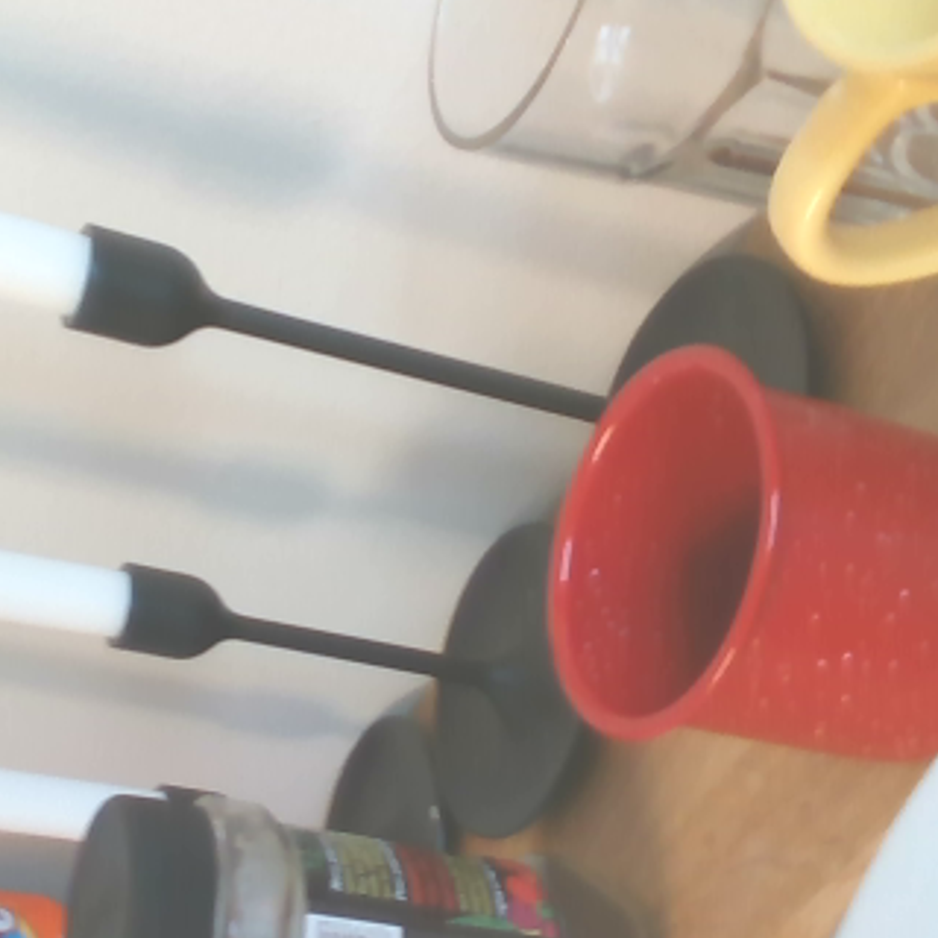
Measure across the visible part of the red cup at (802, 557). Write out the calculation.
True span ≈ 7.0 cm
Opposite edges: (735, 730), (859, 414)
Apparent span = sqrt((859 - 735)^2 + (730 - 414)^2) = 339 px
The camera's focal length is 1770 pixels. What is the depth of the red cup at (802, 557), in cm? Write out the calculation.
Distance from the camera = focal length * true span / apparent span = 1770 * 7.0 / 339 = 36.5 cm
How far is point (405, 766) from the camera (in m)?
0.62
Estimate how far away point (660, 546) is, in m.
0.42
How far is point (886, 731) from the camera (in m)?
0.38
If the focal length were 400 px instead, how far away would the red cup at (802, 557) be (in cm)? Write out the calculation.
Distance from the camera = focal length * true span / apparent span = 400 * 7.0 / 339 = 8.3 cm
